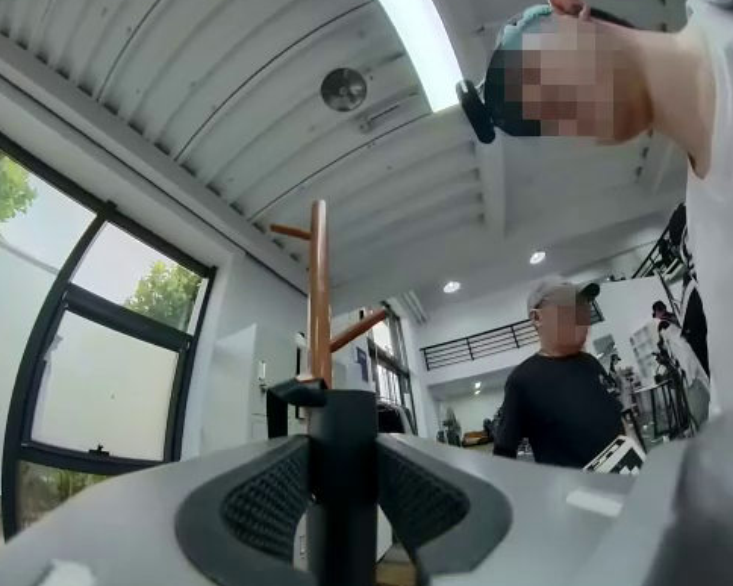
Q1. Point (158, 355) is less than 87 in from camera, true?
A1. yep

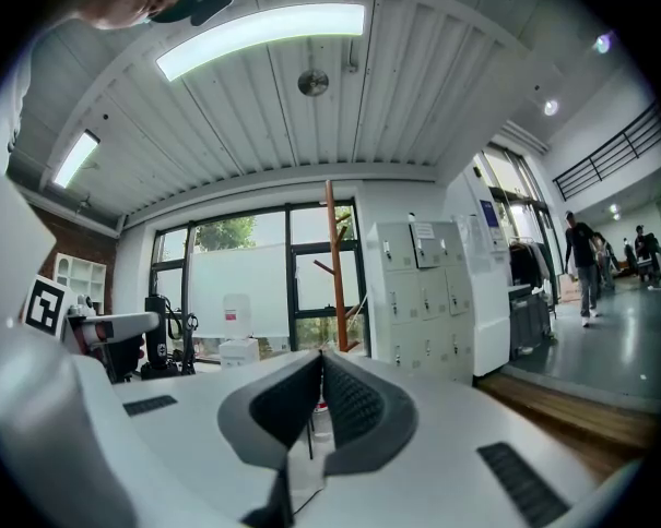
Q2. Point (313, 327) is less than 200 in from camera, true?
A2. yep

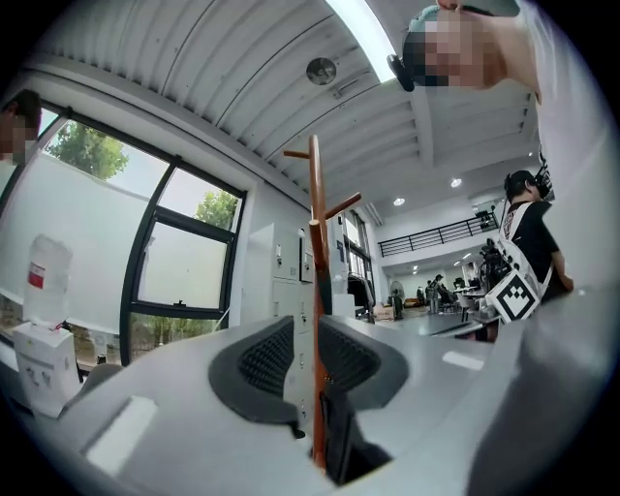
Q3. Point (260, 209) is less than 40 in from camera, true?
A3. nope

